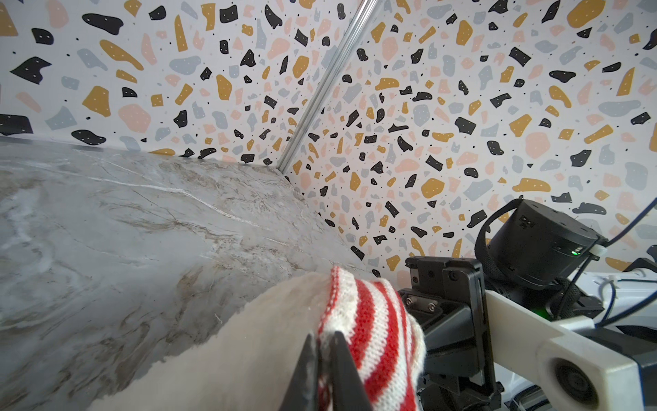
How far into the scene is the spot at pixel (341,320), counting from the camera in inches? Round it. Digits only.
4
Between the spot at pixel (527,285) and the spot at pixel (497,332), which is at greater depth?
spot at pixel (527,285)
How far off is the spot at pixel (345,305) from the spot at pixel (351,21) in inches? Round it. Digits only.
35
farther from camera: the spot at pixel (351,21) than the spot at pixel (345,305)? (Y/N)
Y
